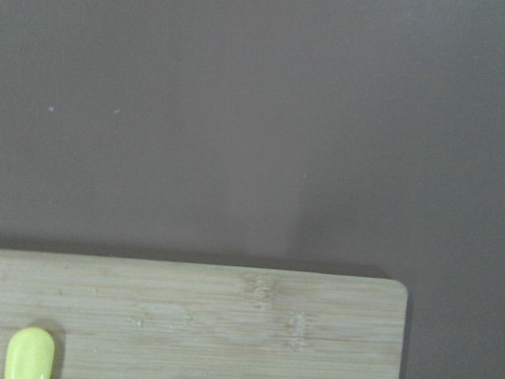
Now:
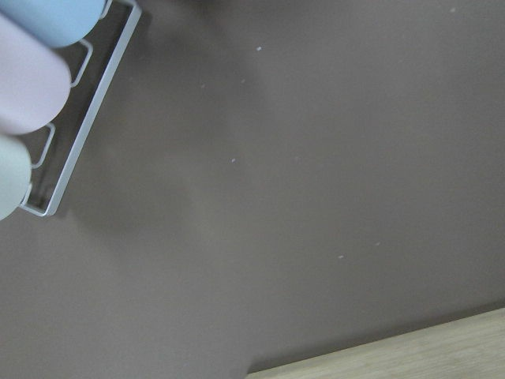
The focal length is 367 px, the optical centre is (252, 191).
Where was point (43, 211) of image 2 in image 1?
out of view
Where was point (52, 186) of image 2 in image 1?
out of view
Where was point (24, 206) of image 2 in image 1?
out of view
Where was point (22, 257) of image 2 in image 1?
out of view
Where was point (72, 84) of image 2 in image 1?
out of view
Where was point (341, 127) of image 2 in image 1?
out of view
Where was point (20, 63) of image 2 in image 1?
out of view
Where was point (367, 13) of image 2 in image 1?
out of view
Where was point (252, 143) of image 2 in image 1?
out of view
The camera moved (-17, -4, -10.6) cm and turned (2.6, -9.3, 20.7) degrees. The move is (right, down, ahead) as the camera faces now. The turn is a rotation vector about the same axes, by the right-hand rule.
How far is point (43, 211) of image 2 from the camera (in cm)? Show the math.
Match in image 1: out of view, so can't triangulate
Estimated depth ≈ 36.3 cm
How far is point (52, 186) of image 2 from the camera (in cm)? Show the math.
Match in image 1: out of view, so can't triangulate
Estimated depth ≈ 36.3 cm
